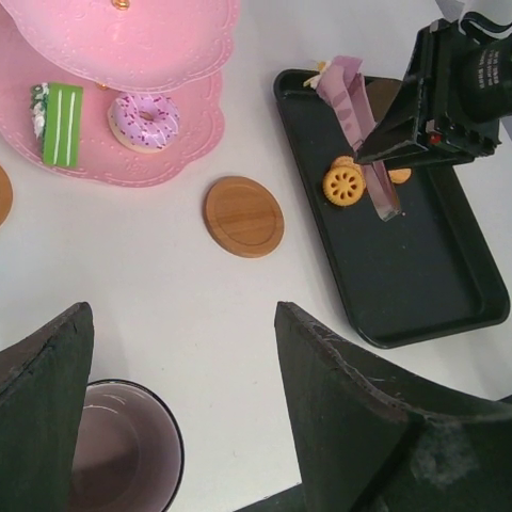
**Question:** Which direction, left or right in the image, do you nudge the green striped pastry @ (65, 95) to move it farther from the pink donut?
**Answer:** left

**Question:** To place a cup beside the pink donut on the side away from the green striped pastry, should it go right or left of the pink donut in the image?
**Answer:** right

